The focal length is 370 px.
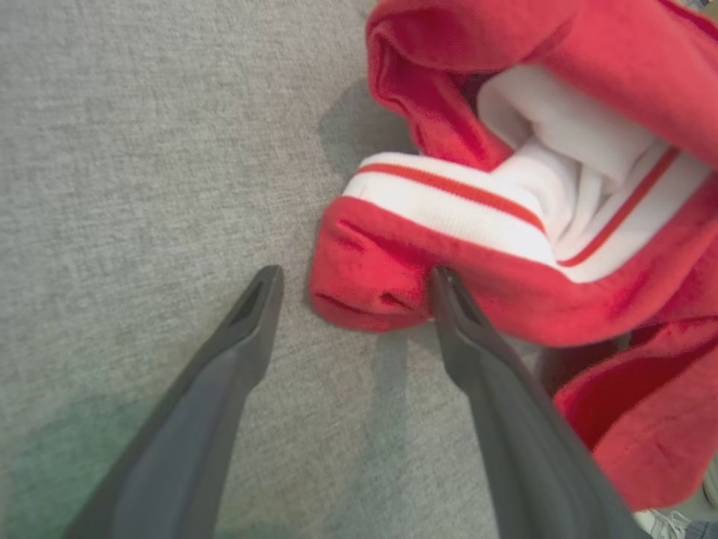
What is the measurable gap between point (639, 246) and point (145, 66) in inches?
5.82

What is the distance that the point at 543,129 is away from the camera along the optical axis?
0.322 feet

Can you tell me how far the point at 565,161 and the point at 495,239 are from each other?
0.036 meters

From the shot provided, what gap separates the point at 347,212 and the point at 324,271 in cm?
1.7

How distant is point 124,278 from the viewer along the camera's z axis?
84 mm

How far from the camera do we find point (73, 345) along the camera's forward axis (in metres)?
0.077

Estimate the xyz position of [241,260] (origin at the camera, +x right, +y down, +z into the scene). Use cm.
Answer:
(-3.2, -0.2, 9.8)

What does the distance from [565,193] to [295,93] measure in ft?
0.294

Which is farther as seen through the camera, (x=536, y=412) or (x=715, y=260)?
(x=715, y=260)

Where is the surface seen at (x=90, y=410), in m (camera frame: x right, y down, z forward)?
(-0.058, 0.031, 0.076)

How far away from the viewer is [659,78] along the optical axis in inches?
3.11

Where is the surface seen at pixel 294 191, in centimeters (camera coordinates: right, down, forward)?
(-2.0, -2.4, 11.1)

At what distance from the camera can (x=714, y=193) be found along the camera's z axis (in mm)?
98

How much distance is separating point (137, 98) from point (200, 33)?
3.3 cm

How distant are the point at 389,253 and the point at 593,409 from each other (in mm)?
94

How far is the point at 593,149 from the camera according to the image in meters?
0.098

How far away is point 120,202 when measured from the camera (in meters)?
0.087

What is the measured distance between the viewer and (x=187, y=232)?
0.306ft

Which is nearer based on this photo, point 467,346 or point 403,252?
point 467,346

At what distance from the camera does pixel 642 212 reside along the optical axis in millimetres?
101

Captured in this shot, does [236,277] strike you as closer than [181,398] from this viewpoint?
No
